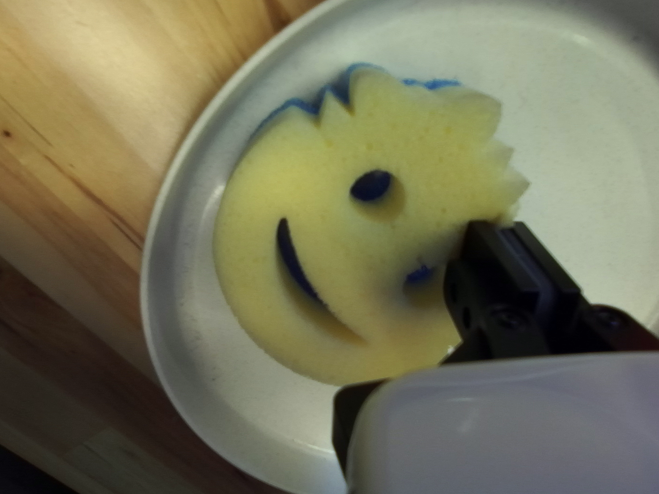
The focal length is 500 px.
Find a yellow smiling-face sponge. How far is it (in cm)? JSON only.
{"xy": [427, 140], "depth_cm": 14.6}
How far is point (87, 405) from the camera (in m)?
0.232
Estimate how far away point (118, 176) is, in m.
0.180
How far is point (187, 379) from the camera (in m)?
0.210
